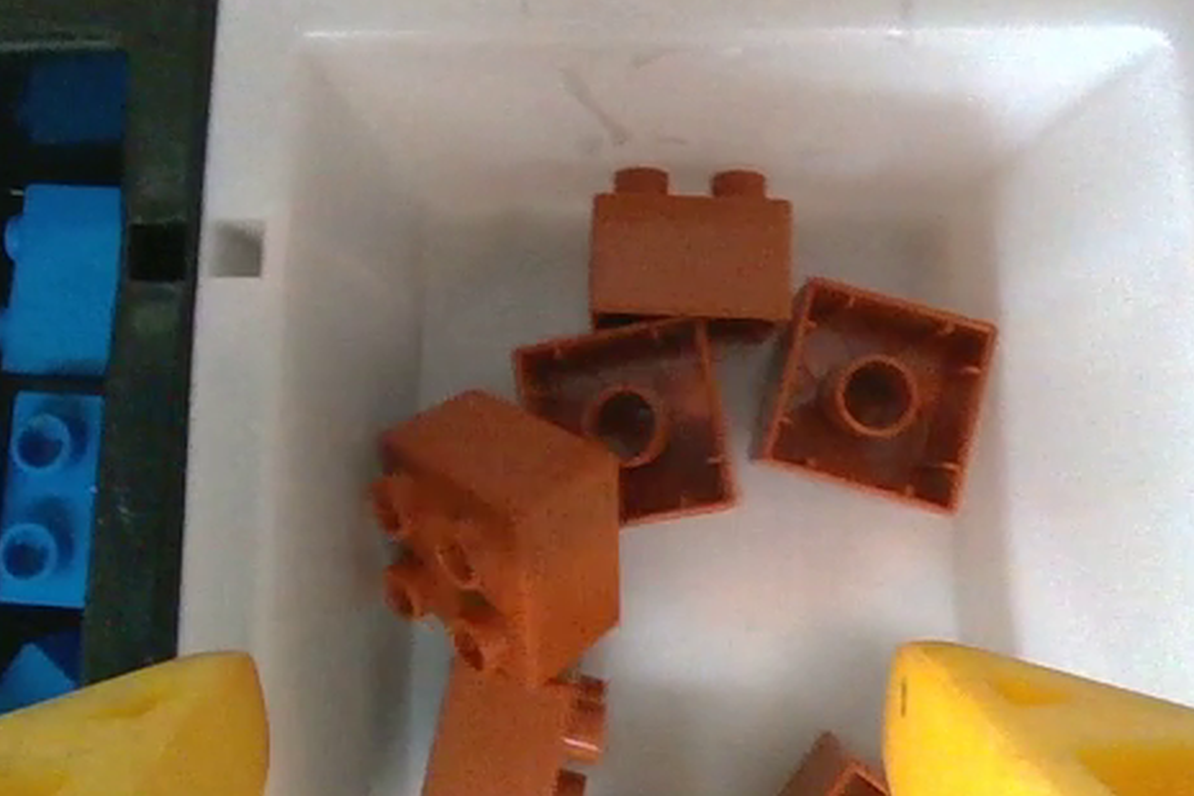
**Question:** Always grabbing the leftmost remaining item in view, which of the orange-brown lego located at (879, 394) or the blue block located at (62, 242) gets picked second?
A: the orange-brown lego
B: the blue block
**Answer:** A: the orange-brown lego

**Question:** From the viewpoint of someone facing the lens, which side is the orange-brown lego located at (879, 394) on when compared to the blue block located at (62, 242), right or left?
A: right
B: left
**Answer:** B: left

